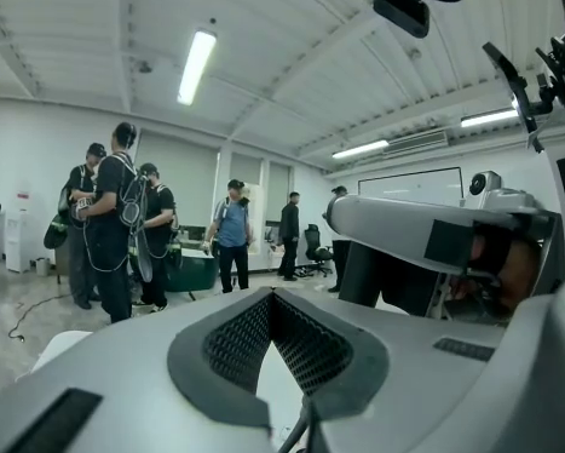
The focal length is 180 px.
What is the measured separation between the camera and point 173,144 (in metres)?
2.811

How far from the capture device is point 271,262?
4.100 metres

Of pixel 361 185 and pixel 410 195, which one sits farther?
pixel 361 185

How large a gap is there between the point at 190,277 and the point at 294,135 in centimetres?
319.6

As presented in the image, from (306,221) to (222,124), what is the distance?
120.02 inches

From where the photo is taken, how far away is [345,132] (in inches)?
119.87

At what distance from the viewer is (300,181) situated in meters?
4.535

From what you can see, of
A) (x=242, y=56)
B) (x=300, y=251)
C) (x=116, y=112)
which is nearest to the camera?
(x=242, y=56)

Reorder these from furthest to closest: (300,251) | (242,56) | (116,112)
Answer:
(300,251) → (116,112) → (242,56)

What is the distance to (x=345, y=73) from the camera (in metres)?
1.675

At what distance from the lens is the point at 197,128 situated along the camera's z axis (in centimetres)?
275.2

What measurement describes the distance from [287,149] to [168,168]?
8.458 ft

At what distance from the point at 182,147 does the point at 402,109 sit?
3.843 metres

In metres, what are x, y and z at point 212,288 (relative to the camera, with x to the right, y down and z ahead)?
(-1.055, 0.976, 2.659)

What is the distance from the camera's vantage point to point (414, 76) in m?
1.518

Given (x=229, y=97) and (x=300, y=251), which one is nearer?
(x=229, y=97)

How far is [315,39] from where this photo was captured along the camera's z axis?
1240 millimetres

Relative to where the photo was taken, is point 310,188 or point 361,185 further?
point 310,188

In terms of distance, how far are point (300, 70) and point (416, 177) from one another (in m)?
1.721

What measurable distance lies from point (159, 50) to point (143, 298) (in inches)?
112.02

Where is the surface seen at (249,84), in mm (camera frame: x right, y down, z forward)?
(-413, -1858, 1941)

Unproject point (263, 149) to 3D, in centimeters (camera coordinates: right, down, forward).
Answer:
(-43.0, -173.7, 387.7)

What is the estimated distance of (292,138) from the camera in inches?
141.78
